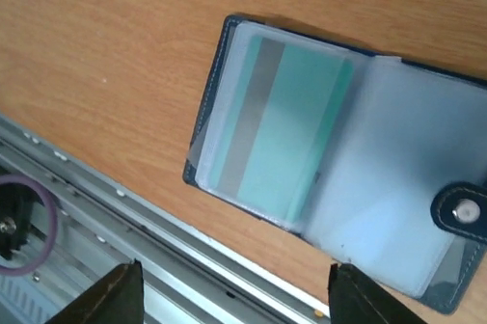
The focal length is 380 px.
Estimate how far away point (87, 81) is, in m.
0.279
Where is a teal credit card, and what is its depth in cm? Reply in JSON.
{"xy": [292, 87], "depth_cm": 18.7}
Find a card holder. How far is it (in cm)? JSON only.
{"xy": [295, 123], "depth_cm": 18.8}
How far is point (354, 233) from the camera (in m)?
0.181
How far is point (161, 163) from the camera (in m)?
0.251
